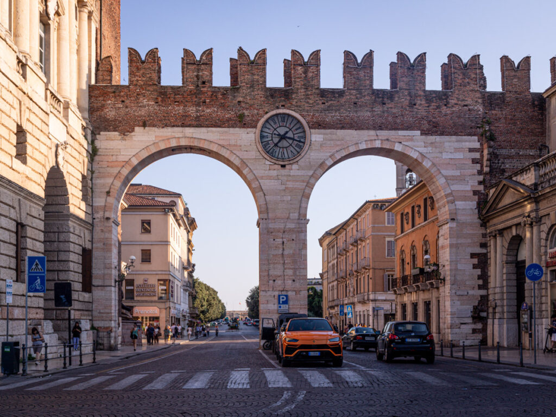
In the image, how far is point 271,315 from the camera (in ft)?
108

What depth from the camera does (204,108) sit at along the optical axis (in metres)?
34.2

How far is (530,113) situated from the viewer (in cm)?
3522

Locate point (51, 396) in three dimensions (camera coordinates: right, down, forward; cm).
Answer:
(-404, 334, 1345)

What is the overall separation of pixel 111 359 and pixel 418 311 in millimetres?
23253

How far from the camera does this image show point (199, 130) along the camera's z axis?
33969 millimetres

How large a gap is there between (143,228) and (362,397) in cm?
6143

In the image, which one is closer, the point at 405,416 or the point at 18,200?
the point at 405,416

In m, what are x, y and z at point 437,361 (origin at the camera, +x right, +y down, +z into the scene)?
(5.07, 4.86, 24.02)

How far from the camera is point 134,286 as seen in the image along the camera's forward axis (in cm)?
7050

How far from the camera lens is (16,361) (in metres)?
18.7

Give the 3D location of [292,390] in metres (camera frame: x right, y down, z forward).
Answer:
(0.27, 3.23, 13.41)

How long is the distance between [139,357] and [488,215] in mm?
16126

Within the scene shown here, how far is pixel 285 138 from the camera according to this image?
112ft

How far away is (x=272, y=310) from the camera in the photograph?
108 feet

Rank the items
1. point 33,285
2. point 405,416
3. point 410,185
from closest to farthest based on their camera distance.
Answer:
point 405,416
point 33,285
point 410,185

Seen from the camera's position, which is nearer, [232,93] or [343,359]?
[343,359]

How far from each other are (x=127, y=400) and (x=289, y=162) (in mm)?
22367

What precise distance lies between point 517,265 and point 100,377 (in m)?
20.5

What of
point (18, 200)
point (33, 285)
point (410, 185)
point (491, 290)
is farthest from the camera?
point (410, 185)

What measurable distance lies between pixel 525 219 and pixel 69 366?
59.6ft

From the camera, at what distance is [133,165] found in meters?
33.4

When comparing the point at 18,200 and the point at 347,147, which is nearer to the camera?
the point at 18,200
